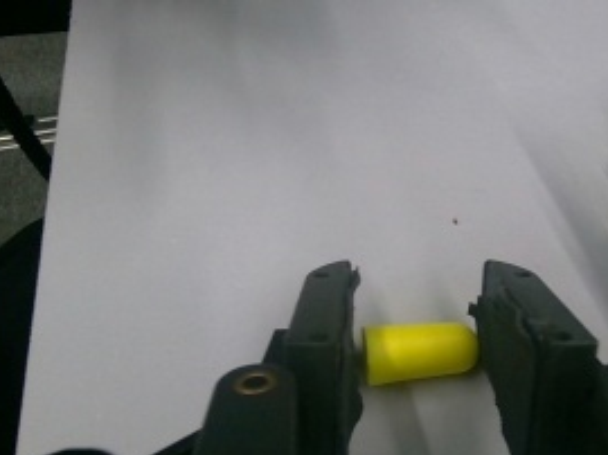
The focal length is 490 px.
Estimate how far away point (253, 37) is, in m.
0.17
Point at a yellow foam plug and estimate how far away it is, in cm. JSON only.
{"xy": [417, 350], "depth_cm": 10.0}
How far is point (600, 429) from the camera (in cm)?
6.2
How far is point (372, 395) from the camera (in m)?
0.11
